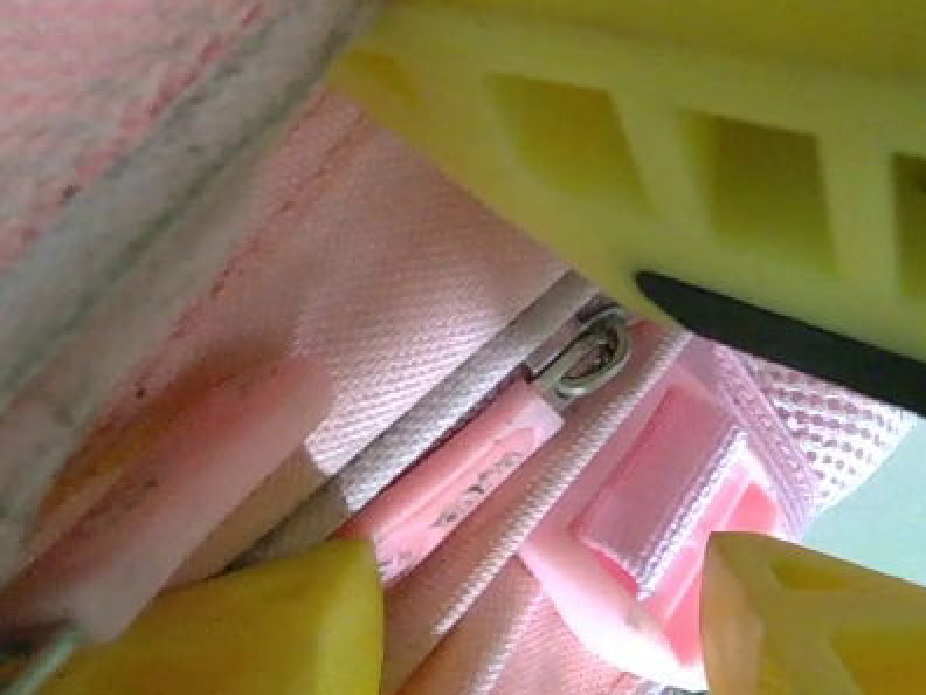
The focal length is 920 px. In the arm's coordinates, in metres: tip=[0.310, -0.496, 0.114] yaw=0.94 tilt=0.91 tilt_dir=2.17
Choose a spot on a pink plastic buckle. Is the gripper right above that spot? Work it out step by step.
Pink plastic buckle: pixel (653, 532)
Where the gripper would land: (496, 585)
Offset right in the image ≈ 0.021 m
Offset up in the image ≈ 0.007 m
Image right, in the arm's axes = (cos(yaw), sin(yaw)) = (cos(0.94), sin(0.94)) = (0.590, 0.808)
Image up, in the arm's axes = (-sin(yaw), cos(yaw)) = (-0.808, 0.590)
Move = offset right × image right + offset up × image up = 0.021 × (0.590, 0.808) + 0.007 × (-0.808, 0.590) = (0.007, 0.021) m
New position = tip + move = (0.310, -0.496) + (0.007, 0.021) = (0.317, -0.475) m
Distance to move = √(0.007² + 0.021²) = 0.022 m
Lined up (within 0.02 m)? 0.022 ≥ 0.02, so no
